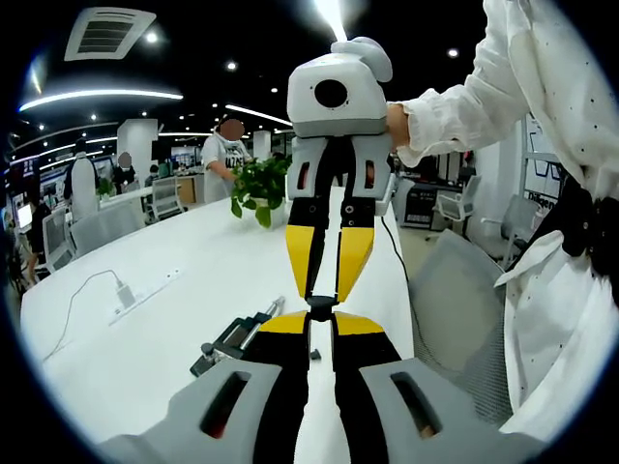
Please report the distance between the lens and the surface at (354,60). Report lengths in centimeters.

~10.5 centimeters

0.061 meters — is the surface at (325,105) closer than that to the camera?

no

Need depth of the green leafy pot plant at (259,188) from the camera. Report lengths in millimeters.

~758 millimeters

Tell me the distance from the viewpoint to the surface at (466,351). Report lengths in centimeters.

~18.9 centimeters

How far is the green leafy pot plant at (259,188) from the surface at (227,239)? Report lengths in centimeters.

~23.2 centimeters

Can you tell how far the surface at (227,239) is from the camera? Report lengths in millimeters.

~721 millimeters

